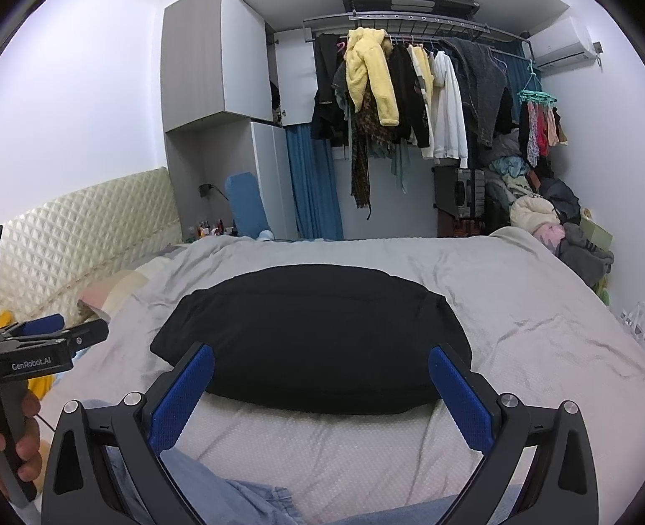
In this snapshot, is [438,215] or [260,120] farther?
[438,215]

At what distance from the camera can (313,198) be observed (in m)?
2.46

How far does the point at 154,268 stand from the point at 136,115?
1040 millimetres

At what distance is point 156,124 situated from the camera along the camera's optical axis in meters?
1.24

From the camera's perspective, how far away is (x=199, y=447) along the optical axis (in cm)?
30.1

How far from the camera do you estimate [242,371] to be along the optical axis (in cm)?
34.0

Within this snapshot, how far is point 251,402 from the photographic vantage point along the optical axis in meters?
0.36

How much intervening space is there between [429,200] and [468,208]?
0.66m

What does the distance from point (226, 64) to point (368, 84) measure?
839 mm

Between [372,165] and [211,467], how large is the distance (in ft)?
8.31

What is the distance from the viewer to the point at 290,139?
2.27 meters

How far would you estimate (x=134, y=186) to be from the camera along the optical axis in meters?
1.06

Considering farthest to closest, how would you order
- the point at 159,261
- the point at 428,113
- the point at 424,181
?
the point at 424,181 > the point at 428,113 > the point at 159,261

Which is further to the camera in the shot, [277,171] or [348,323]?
[277,171]

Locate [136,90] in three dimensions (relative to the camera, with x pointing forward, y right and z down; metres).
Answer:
(1.021, -1.156, -1.099)

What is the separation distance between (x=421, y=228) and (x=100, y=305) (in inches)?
107.37

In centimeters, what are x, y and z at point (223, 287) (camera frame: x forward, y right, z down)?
(50.4, -20.6, 5.0)

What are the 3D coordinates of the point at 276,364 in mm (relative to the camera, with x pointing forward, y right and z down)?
(340, -65, 143)

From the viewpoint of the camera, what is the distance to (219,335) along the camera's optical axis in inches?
14.95

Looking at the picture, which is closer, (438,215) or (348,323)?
(348,323)

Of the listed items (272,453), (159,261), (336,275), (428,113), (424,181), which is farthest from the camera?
(424,181)

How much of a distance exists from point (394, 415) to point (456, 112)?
158.9 centimetres

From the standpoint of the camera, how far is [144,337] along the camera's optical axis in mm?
559
